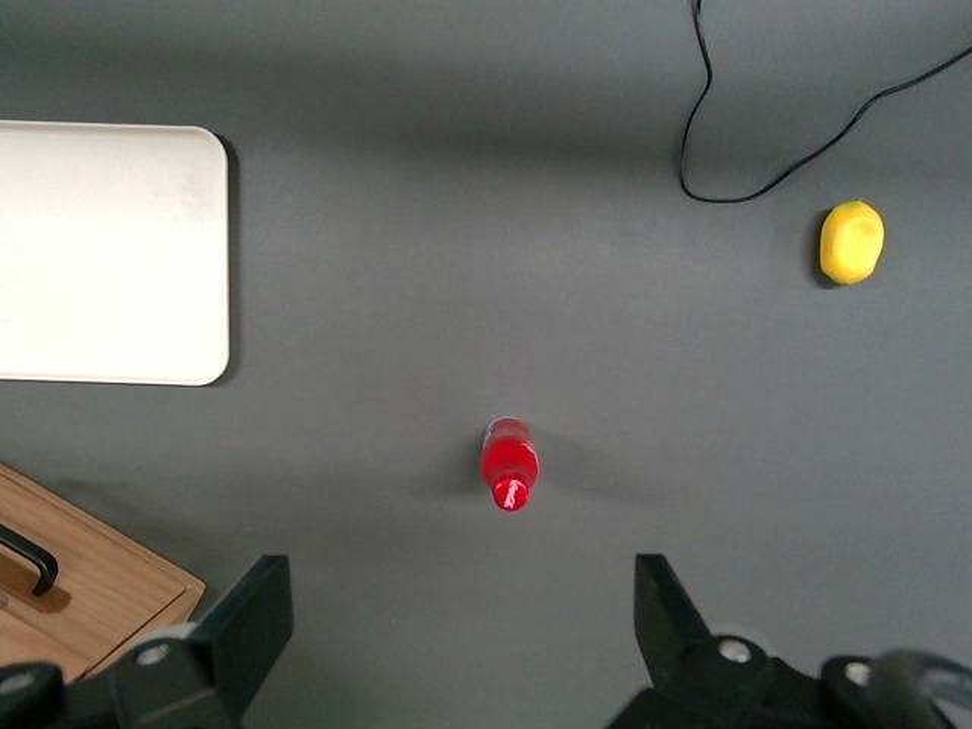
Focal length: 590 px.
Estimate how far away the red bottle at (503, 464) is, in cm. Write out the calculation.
Actual span ≈ 5.1 cm
Opposite edges: (480, 464), (539, 464)
Span in the image = 539 - 480 = 59 px
Depth = focal length · actual span / span in the image = 590 · 5.1 / 59 = 51.0 cm
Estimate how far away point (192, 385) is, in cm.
62.8
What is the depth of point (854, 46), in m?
0.596
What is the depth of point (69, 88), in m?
0.599
